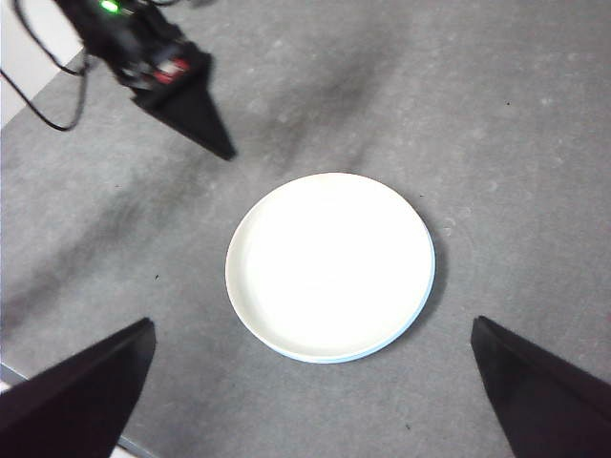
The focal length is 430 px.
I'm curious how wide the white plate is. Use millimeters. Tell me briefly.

roughly 200 mm

